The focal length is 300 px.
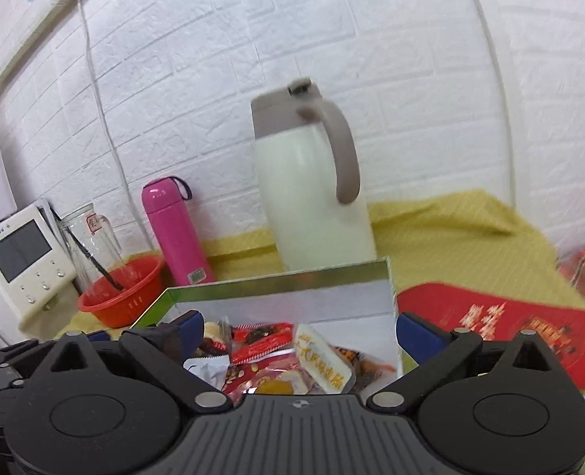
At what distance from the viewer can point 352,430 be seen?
0.154ft

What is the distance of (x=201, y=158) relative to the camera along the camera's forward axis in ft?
1.553

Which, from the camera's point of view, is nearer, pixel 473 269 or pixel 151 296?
pixel 473 269

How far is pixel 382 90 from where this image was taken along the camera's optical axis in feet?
1.254

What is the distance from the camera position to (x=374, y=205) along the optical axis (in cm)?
45.0

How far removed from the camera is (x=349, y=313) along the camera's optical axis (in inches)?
12.55

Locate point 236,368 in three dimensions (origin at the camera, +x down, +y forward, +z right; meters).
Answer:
(0.119, 0.254, -0.051)

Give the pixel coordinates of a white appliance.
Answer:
(17, 262)

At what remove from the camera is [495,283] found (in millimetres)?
286

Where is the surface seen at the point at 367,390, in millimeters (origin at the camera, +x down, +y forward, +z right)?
(122, 212, 59)

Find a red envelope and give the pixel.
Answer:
[503,323]

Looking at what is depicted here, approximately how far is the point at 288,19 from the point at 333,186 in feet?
0.878

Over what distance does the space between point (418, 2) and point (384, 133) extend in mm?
219

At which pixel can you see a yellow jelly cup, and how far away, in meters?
(276, 387), 0.197 meters

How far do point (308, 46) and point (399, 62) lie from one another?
0.436 ft

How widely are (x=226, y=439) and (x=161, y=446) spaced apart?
0.012 m

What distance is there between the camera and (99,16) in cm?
37.9

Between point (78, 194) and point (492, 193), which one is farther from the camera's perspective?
point (78, 194)

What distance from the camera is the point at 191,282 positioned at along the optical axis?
45.9 cm

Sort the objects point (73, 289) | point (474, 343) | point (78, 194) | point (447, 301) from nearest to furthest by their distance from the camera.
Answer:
1. point (474, 343)
2. point (447, 301)
3. point (78, 194)
4. point (73, 289)
